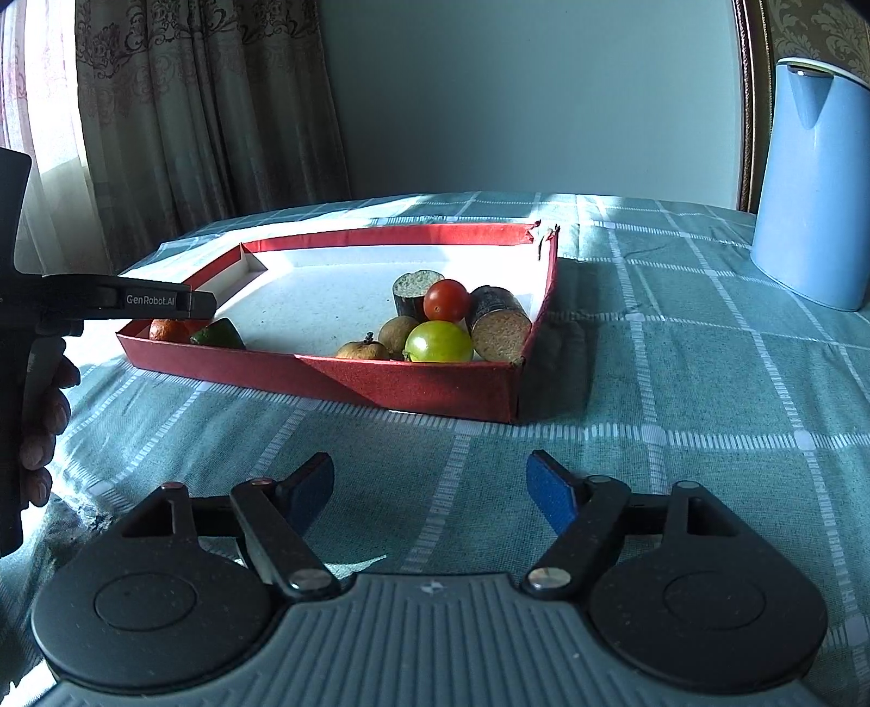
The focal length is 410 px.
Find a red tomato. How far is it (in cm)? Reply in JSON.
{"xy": [445, 303], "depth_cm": 21.4}
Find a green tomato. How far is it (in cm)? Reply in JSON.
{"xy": [436, 342], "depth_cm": 19.9}
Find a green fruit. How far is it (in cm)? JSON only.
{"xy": [222, 335], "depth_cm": 24.2}
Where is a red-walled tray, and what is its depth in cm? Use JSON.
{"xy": [315, 290], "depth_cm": 33.6}
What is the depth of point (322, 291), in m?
0.33
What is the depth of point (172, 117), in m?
0.72
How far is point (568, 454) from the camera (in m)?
0.17
